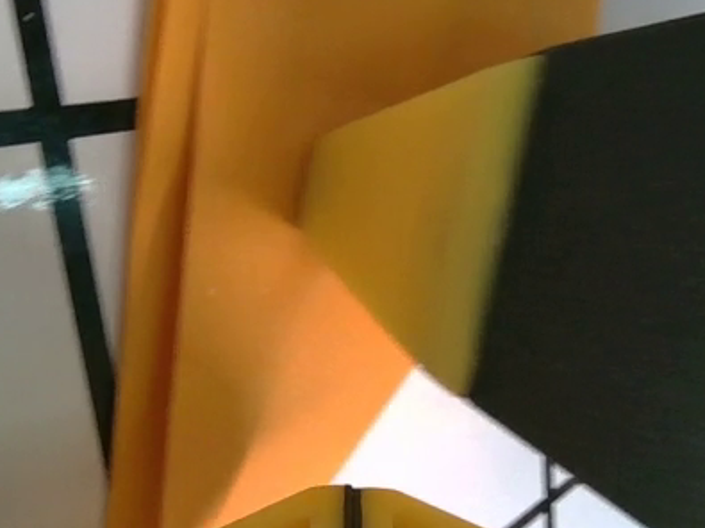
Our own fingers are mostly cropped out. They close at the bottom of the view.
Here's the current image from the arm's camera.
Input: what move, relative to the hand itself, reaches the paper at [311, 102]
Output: left 0.6 cm, up 4.7 cm and forward 3.6 cm
